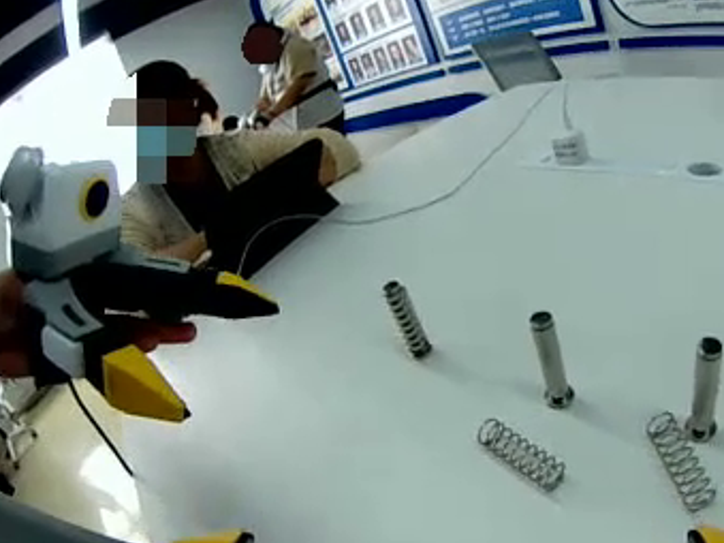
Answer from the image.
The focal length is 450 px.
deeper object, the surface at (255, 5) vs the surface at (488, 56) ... the surface at (255, 5)
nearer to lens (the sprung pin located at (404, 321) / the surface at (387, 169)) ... the sprung pin located at (404, 321)
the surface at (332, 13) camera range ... 337 centimeters
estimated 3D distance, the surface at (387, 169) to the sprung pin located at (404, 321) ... 55 centimeters
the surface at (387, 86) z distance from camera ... 337 centimeters
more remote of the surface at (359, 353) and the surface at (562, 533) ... the surface at (359, 353)
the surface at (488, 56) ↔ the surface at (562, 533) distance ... 200 centimeters
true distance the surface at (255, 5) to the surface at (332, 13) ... 150 centimeters
